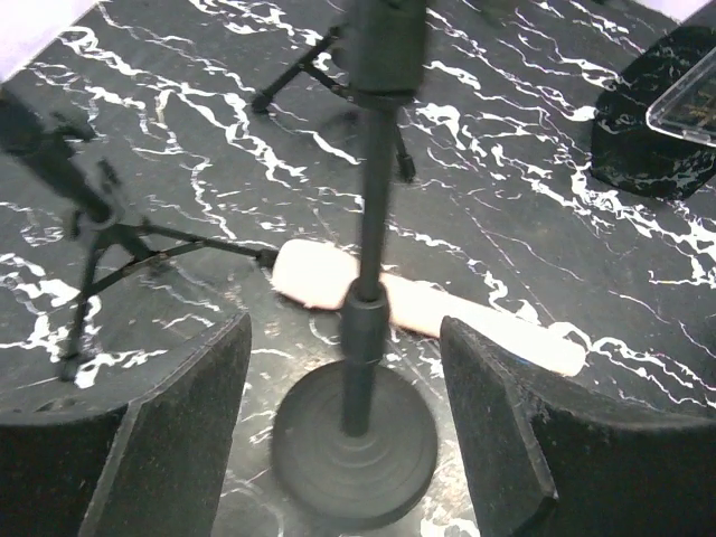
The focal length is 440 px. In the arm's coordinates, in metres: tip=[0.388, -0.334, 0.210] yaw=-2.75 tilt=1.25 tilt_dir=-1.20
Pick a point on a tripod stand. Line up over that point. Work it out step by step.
Tripod stand: pixel (105, 220)
Spot straight below the gripper: (330, 390)
Gap right in the image ~ -0.141 m
Gap up in the image ~ 0.088 m
Image right, in the arm's axes = (cos(yaw), sin(yaw)) = (cos(-2.75), sin(-2.75)) = (-0.924, -0.382)
Image up, in the arm's axes = (-sin(yaw), cos(yaw)) = (0.382, -0.924)
Move = gap right * image right + gap up * image up = -0.141 * (-0.924, -0.382) + 0.088 * (0.382, -0.924) = (0.164, -0.027) m
Target = tip + move = (0.388, -0.334) + (0.164, -0.027) = (0.552, -0.361) m
Length of the move = sqrt(0.164**2 + (-0.027)**2) = 0.166 m
Already lined up (within 0.02 m)? 0.166 >= 0.02, so no
